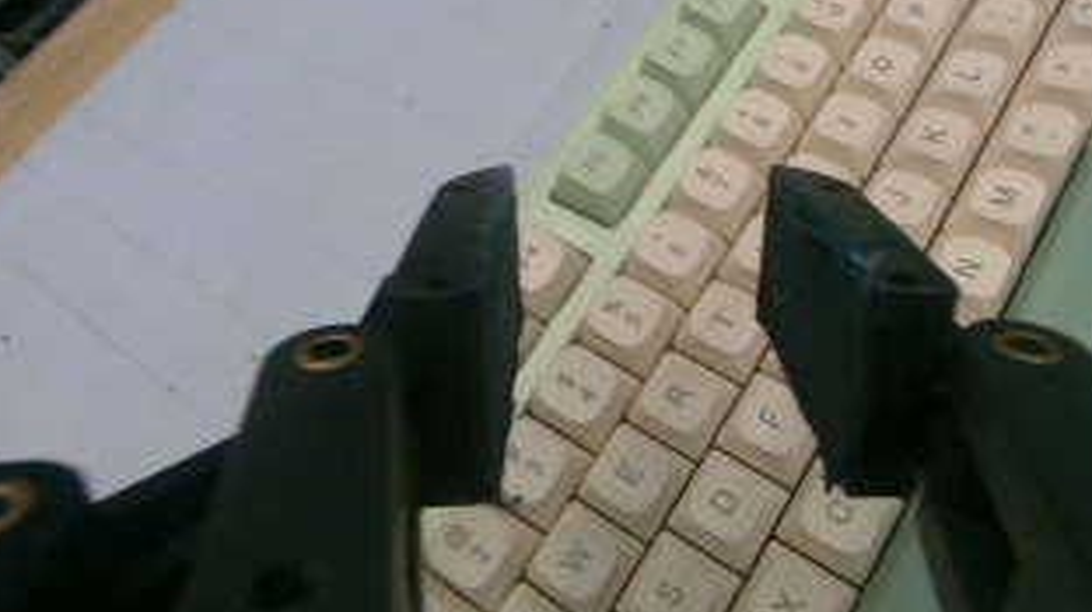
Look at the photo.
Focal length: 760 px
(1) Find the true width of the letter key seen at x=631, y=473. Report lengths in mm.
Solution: 16 millimeters
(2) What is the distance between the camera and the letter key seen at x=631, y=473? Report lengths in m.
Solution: 0.151 meters
